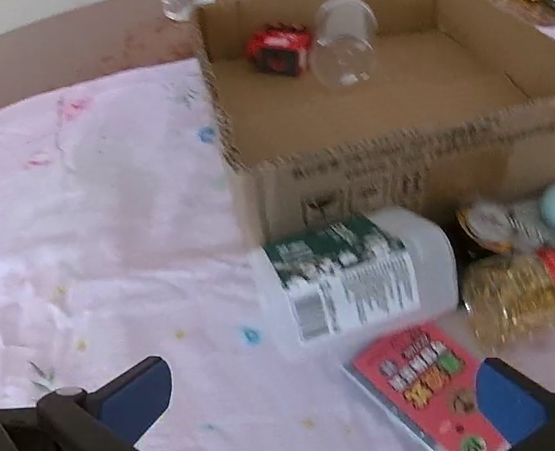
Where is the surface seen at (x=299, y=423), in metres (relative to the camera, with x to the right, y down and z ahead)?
(0.009, 0.088, 0.202)

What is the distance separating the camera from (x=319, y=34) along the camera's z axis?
0.345 meters

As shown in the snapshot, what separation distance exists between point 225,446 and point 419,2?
0.421 m

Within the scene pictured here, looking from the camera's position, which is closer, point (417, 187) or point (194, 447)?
point (194, 447)

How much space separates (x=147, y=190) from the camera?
312 mm

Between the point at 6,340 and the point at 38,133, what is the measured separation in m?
0.211

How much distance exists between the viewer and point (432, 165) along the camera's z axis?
0.764ft

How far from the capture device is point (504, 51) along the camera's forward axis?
0.351 m

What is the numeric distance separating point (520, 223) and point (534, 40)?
16.6 centimetres

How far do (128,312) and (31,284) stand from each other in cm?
7.3

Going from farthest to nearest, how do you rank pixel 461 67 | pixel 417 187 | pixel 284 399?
pixel 461 67, pixel 417 187, pixel 284 399

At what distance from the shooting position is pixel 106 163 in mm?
336

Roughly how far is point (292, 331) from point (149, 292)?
10.2 cm

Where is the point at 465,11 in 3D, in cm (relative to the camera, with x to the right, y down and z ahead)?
(16.9, -20.1, 38.8)

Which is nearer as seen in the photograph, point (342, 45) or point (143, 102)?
point (342, 45)

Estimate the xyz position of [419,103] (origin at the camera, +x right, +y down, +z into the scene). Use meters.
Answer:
(0.105, -0.093, 0.342)

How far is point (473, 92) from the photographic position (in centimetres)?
34.7

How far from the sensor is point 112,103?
0.395 m

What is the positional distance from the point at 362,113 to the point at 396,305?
18.6 centimetres

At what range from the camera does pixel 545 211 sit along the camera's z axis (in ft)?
0.858

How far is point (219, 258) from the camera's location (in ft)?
0.880

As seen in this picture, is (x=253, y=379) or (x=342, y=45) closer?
(x=253, y=379)

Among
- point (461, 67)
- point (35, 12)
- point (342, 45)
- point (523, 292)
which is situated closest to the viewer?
point (523, 292)
